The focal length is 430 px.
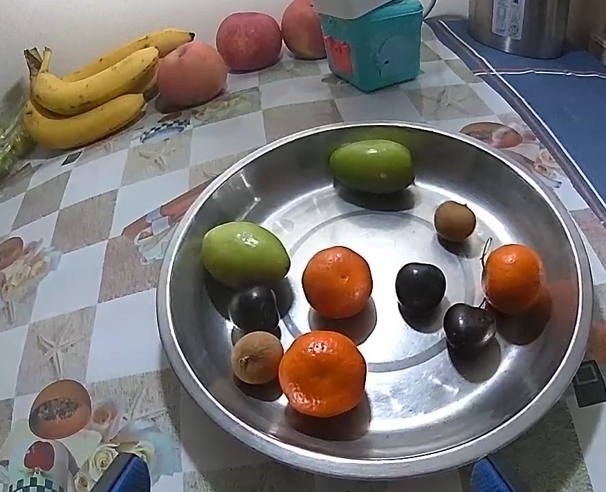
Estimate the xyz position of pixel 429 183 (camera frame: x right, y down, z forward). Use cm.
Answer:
(8.6, -4.5, 28.2)

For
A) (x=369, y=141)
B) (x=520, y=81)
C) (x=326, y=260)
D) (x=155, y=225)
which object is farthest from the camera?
(x=520, y=81)

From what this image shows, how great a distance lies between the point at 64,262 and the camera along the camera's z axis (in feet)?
0.992

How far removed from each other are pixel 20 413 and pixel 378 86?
396mm

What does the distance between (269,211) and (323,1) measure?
0.631ft

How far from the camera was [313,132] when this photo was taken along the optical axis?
291 mm

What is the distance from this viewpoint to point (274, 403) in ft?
0.646

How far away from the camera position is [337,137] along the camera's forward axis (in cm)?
29.2

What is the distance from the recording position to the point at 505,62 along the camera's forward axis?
0.411m

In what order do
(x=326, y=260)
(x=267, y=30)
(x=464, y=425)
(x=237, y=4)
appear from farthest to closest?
(x=237, y=4) → (x=267, y=30) → (x=326, y=260) → (x=464, y=425)

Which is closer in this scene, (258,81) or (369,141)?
(369,141)

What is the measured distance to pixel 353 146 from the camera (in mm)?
273

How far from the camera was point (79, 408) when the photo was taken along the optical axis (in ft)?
0.708

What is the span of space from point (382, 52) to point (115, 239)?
0.274 metres

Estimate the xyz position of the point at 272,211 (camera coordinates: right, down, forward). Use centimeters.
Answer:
(-2.0, -2.4, 28.6)

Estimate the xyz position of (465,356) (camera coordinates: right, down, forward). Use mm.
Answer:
(83, 54, 199)

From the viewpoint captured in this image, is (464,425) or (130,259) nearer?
(464,425)

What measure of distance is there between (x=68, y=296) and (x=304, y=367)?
202mm

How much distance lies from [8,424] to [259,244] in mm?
207

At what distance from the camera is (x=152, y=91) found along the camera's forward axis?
45.3 centimetres

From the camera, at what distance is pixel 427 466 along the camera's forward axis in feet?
0.455

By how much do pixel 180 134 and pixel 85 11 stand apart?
271mm

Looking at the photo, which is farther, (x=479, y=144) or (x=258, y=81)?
(x=258, y=81)
